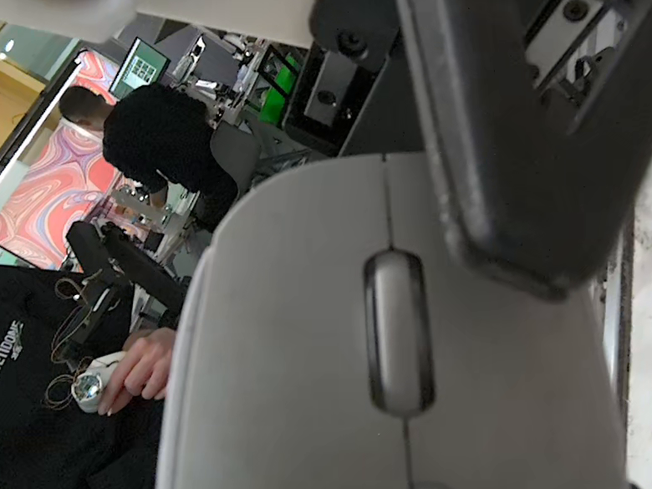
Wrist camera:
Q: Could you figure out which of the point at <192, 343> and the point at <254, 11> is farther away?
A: point at <254, 11>
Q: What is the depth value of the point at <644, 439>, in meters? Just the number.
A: 0.298
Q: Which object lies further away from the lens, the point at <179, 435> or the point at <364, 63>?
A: point at <364, 63>
